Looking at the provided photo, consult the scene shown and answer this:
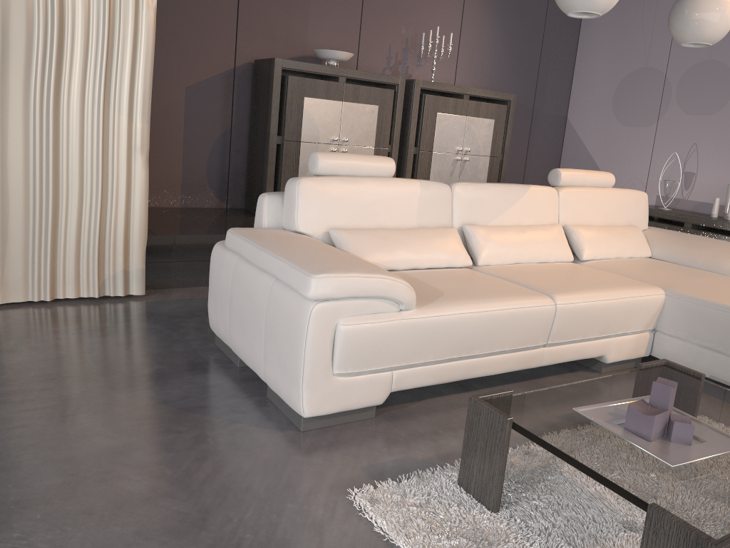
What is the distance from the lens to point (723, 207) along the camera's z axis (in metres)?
5.02

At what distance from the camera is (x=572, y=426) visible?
64.2 inches

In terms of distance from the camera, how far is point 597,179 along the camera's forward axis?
3.64 meters

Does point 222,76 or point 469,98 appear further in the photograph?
point 469,98

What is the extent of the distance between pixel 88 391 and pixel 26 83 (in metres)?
1.50

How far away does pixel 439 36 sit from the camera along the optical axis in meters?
5.02

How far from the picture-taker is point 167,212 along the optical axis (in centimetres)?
418

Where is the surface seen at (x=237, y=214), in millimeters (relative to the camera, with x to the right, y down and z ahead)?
(-892, -197, 4402)

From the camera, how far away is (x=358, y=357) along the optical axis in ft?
6.65

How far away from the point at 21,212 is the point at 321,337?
179 cm

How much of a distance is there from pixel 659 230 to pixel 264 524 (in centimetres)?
311

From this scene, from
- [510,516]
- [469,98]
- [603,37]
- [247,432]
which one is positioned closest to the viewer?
[510,516]

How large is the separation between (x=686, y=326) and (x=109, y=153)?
2798mm

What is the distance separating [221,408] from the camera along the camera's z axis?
2.14m

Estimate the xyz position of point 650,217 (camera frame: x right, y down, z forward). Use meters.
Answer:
(2.44, -0.21, 5.39)

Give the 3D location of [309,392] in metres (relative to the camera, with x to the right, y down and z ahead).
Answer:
(-0.17, 0.47, 1.97)

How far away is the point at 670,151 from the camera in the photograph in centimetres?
540

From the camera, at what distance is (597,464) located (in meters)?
1.45

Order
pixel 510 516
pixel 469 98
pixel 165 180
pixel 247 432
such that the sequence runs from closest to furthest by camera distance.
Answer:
1. pixel 510 516
2. pixel 247 432
3. pixel 165 180
4. pixel 469 98

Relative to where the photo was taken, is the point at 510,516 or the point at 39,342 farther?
the point at 39,342

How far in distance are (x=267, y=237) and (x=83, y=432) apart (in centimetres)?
89

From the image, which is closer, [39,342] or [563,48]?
[39,342]

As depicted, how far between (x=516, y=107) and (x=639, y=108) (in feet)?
3.51
